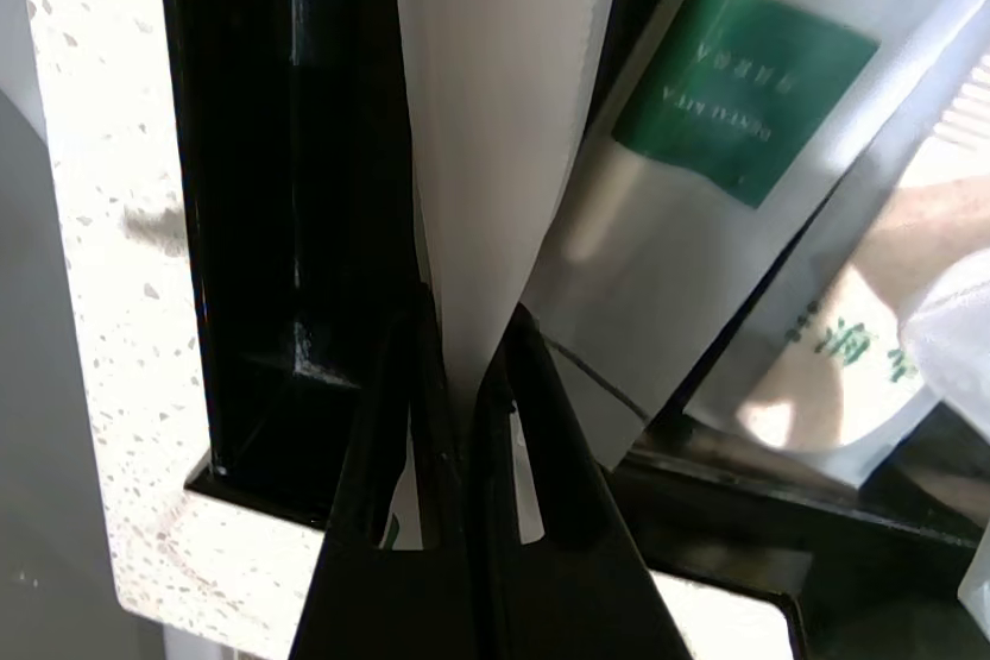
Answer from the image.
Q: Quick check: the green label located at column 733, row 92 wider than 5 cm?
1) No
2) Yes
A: 1
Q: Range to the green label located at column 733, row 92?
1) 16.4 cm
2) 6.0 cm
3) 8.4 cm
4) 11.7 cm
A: 4
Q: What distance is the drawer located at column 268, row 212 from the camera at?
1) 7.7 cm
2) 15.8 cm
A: 2
